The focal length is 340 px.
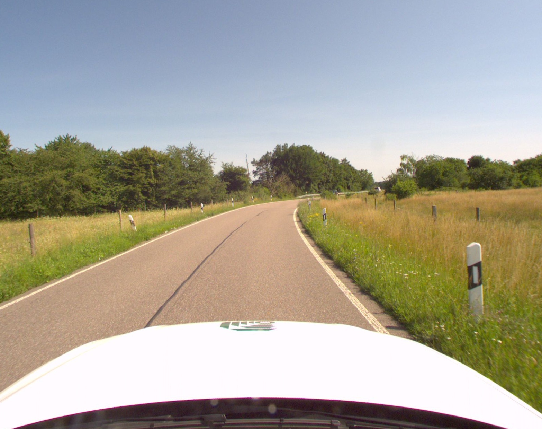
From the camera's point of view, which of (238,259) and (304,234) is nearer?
(238,259)

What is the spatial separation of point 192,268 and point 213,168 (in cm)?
4840

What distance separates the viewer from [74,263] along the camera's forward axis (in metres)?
7.78

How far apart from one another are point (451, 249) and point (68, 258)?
28.8ft

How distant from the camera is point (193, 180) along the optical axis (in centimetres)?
4930

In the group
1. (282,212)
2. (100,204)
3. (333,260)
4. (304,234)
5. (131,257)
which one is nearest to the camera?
(333,260)

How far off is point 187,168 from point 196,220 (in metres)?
34.1

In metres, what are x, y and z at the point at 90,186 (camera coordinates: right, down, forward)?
(-24.15, -3.68, 42.70)

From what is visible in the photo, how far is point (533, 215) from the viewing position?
21562 mm

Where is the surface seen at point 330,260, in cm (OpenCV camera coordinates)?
(133, 103, 803)

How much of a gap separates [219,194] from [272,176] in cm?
2654

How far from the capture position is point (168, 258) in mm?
8391

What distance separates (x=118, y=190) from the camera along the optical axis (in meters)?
44.5

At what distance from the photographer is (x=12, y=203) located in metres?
38.6

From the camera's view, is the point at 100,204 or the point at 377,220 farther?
the point at 100,204

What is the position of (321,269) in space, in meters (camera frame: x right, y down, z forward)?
(0.98, 1.09, 7.00)

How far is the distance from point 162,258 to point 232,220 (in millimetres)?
11070

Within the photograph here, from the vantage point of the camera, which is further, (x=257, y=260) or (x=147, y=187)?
(x=147, y=187)

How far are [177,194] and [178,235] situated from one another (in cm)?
3639

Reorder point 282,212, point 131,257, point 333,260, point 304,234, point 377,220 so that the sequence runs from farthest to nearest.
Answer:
point 282,212
point 377,220
point 304,234
point 131,257
point 333,260

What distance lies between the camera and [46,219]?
120ft

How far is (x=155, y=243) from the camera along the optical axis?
451 inches

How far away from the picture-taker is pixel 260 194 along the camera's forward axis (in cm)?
5881
